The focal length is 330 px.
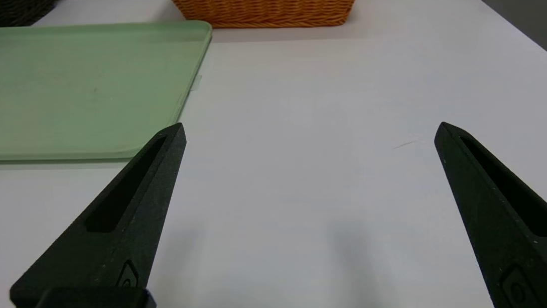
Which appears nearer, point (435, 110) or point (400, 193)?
point (400, 193)

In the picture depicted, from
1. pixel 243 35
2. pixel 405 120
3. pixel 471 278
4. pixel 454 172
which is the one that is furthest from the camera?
pixel 243 35

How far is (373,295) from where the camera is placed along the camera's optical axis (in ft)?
0.577

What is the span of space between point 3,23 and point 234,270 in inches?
20.77

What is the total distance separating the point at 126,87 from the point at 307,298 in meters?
0.285

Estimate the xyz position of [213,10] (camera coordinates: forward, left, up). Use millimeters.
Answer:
(430, 80, 191)

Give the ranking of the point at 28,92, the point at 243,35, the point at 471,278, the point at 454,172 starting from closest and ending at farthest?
the point at 454,172 → the point at 471,278 → the point at 28,92 → the point at 243,35

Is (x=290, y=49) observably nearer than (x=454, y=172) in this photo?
No

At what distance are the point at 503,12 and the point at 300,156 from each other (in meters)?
0.593

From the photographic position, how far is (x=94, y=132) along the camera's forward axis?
0.294 metres

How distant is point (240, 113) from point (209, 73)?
0.284 ft

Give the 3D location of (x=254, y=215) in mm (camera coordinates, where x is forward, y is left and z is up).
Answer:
(220, 13, -41)

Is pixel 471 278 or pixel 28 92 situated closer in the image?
pixel 471 278

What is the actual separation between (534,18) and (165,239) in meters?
0.742

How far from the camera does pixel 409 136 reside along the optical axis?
0.268 m

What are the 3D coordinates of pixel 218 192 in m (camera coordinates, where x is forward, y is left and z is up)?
(0.237, 0.040, -0.027)

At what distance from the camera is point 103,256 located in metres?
0.067

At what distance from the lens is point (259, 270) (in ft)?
0.628

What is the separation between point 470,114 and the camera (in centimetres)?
28.5

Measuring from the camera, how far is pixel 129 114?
0.311m

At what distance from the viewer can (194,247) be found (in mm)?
205

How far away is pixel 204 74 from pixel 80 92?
131 mm

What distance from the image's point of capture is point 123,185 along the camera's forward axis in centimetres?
8.7
